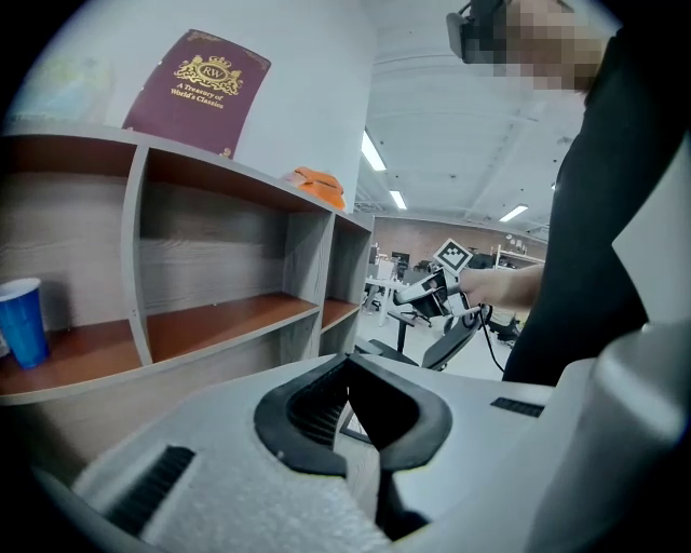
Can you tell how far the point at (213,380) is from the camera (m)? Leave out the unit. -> 0.27
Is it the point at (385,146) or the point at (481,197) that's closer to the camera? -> point at (385,146)
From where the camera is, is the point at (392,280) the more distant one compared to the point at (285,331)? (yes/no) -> yes
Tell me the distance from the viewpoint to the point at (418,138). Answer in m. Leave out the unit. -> 1.84
